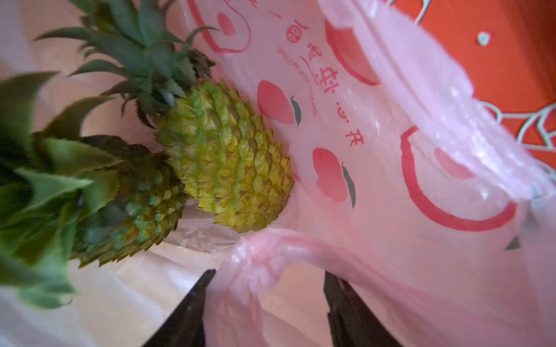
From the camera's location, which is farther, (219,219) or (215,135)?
(219,219)

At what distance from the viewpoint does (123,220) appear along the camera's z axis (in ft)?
0.43

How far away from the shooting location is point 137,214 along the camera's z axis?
0.14 m

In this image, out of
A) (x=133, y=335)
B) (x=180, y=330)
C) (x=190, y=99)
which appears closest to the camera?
(x=180, y=330)

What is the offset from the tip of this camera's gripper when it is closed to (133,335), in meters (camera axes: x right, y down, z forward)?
(-0.161, 0.129, 0.130)

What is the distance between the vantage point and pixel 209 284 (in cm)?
8.0

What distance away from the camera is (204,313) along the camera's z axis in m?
0.07

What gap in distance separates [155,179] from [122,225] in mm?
39

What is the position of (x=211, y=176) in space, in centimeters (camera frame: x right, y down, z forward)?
(-5.1, 0.6, 16.6)

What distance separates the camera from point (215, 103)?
0.534 feet

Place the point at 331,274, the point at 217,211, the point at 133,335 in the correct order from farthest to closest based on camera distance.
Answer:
the point at 133,335 > the point at 217,211 > the point at 331,274

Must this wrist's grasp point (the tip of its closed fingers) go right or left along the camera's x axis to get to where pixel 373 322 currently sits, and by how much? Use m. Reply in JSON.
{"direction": "right", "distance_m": 0.031}

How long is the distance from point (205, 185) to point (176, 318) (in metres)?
0.11

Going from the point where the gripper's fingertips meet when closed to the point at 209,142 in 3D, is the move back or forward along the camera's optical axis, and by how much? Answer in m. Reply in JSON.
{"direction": "forward", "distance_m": 0.065}

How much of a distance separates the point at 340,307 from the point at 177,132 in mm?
155

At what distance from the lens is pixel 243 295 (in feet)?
0.30

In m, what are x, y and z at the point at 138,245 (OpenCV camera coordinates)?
(-0.107, 0.057, 0.156)

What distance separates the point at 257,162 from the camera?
7.01 inches

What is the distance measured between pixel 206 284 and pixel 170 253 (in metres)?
0.20

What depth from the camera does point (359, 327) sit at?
0.06 m

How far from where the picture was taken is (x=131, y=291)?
22.9 cm

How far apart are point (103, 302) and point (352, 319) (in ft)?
0.93

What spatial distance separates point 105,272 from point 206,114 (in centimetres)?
21.4

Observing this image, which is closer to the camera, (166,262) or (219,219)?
(219,219)

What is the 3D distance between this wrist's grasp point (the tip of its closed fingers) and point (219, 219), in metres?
0.10

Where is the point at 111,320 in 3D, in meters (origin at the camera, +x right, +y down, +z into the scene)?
(-0.181, 0.160, 0.220)
